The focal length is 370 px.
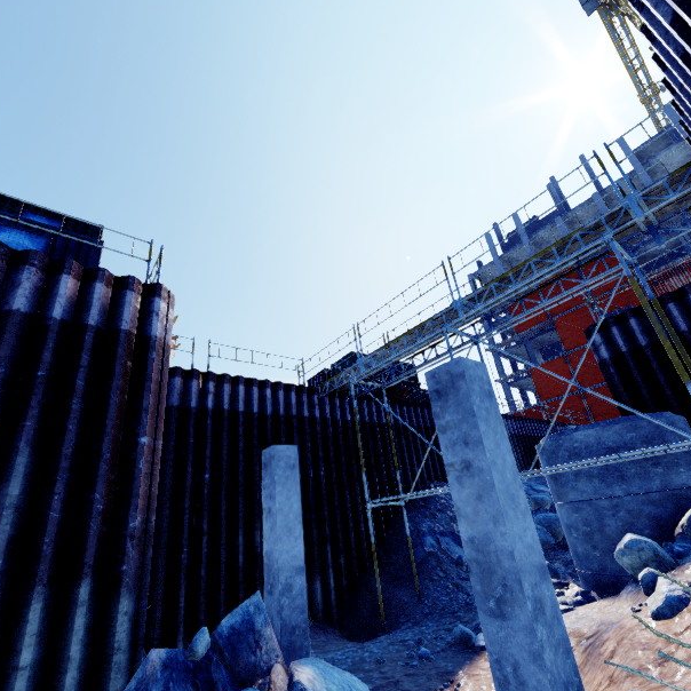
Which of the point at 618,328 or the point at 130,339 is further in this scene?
the point at 618,328

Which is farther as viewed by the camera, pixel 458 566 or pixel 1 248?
pixel 458 566

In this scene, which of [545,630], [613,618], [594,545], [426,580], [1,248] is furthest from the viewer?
[426,580]

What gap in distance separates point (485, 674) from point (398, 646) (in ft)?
8.81

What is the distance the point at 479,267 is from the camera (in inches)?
2120

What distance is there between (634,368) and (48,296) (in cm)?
1462

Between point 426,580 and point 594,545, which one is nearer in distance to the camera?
point 594,545

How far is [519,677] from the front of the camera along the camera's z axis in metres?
3.44

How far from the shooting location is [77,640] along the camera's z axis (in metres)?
4.78

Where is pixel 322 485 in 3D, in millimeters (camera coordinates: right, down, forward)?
(-797, 4870, 12579)

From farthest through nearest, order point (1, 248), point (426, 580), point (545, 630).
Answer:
1. point (426, 580)
2. point (1, 248)
3. point (545, 630)

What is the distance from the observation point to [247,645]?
4617mm

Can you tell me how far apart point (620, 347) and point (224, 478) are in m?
12.7

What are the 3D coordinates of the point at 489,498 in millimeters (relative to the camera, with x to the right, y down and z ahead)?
(1607, 1709, 4030)

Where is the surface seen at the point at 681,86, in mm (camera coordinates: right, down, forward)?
(4047, -3113, 4437)

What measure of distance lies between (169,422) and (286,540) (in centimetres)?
522

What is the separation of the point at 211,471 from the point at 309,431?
3790 millimetres

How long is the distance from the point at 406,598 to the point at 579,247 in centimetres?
1073

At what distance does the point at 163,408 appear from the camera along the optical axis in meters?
6.94

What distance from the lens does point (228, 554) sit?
10.0m

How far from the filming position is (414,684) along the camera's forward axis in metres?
6.20

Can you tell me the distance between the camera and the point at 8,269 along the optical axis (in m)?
6.24

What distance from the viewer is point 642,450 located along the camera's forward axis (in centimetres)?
600
